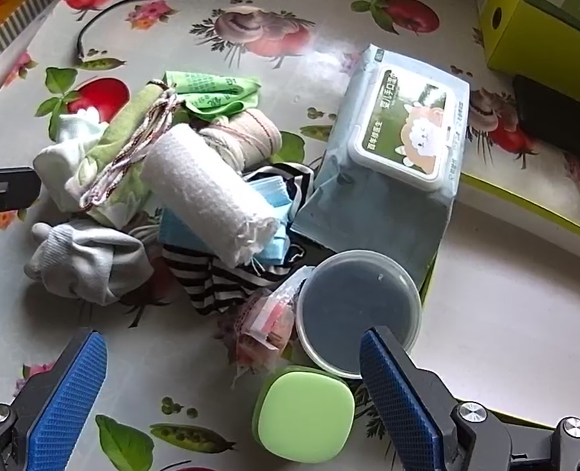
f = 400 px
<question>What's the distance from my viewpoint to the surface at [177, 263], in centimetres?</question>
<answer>Roughly 25.4 centimetres.</answer>
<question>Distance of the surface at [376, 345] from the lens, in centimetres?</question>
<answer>That's 11.7 centimetres.</answer>
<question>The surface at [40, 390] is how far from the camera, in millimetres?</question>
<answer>It's 80 millimetres away.</answer>
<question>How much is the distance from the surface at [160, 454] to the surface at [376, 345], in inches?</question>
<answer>My estimate is 7.7 inches.</answer>
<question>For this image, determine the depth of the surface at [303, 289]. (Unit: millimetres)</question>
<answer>About 211 millimetres from the camera.</answer>
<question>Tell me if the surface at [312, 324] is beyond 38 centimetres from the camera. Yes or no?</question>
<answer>No</answer>
